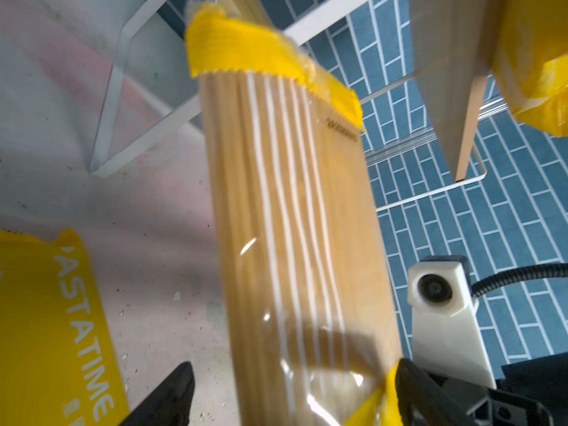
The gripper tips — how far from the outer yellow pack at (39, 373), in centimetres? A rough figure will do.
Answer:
18 centimetres
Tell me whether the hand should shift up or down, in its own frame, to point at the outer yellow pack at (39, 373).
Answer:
down
